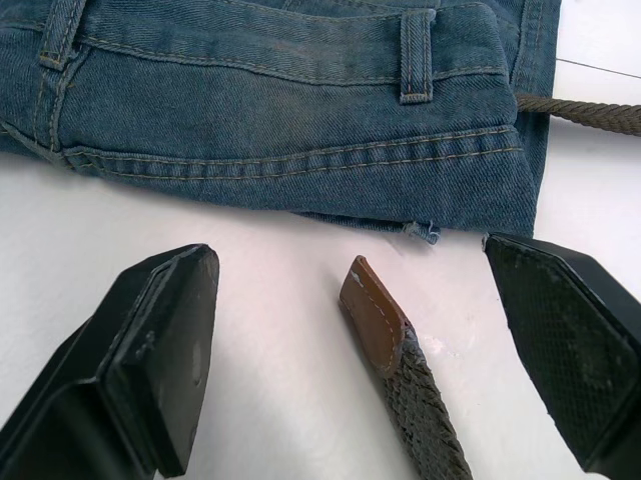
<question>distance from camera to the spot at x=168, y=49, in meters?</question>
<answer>0.160 meters</answer>
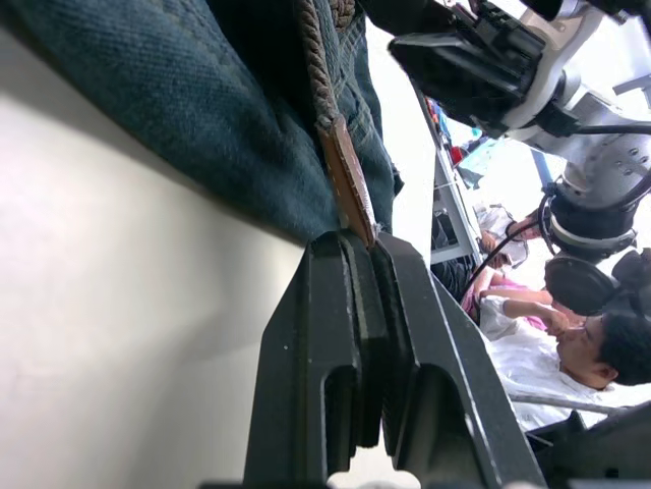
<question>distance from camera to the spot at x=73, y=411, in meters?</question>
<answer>0.070 meters</answer>
